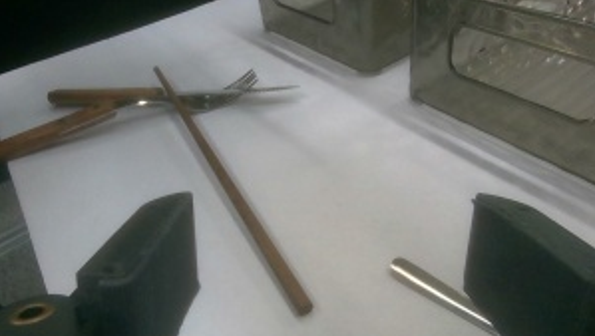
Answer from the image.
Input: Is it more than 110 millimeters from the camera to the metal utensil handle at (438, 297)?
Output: Yes
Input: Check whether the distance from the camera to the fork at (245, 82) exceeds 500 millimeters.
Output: No
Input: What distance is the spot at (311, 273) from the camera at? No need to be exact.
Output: 197 millimeters
